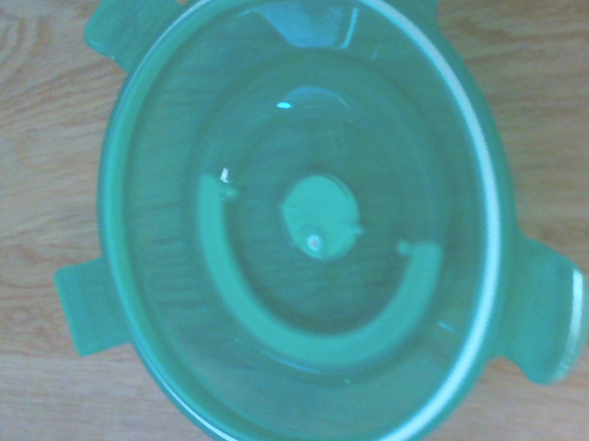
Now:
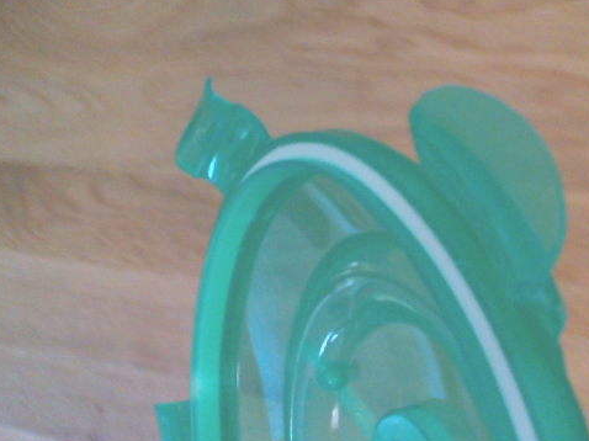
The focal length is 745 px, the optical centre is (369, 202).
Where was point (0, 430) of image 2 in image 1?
out of view
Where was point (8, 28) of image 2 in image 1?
out of view
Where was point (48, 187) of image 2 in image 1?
out of view
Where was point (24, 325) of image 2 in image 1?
out of view
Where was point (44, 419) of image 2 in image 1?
out of view
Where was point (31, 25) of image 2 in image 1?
out of view
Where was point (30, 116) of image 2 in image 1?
out of view
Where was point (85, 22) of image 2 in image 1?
out of view
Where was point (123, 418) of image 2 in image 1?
out of view
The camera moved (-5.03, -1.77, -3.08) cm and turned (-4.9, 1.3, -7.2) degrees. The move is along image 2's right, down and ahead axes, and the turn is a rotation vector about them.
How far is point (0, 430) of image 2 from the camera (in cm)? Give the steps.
Same point in image 1: out of view, so can't triangulate
Depth by eye ≈ 42.2 cm
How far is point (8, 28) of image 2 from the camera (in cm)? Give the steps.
Same point in image 1: out of view, so can't triangulate
Depth by eye ≈ 40.9 cm
